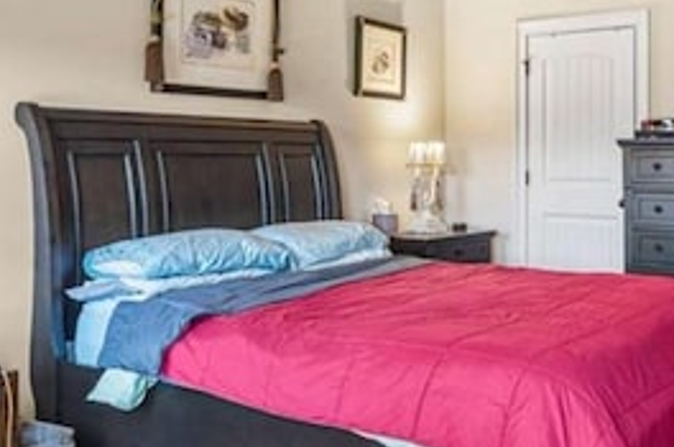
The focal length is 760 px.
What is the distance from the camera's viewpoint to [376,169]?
4.92 m

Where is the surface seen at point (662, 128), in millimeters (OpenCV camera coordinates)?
(1946, -564, 4223)

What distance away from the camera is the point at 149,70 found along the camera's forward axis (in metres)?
3.69

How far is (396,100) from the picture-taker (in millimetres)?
5048

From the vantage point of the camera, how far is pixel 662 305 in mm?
2492

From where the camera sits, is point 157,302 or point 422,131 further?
point 422,131

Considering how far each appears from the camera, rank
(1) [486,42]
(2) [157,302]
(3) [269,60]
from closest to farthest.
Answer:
(2) [157,302], (3) [269,60], (1) [486,42]

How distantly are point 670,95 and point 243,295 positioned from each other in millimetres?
3004

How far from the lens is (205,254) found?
322 cm

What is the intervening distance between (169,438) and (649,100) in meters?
3.36

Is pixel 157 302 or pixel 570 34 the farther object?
pixel 570 34

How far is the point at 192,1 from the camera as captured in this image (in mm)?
3851

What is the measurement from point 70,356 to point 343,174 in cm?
197

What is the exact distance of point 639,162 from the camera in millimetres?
4148

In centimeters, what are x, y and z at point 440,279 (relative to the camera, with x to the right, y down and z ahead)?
(46, 24, 327)

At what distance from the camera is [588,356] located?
1.96 metres

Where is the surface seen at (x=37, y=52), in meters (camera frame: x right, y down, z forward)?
(-1.16, -0.70, 3.36)

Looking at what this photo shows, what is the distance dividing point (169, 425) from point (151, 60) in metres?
1.69

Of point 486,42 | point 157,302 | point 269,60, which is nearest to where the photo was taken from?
point 157,302

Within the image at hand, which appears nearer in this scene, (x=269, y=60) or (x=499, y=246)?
(x=269, y=60)

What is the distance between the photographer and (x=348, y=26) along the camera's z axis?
15.3 ft

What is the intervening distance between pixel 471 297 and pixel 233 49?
6.46 feet

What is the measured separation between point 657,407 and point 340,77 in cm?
314
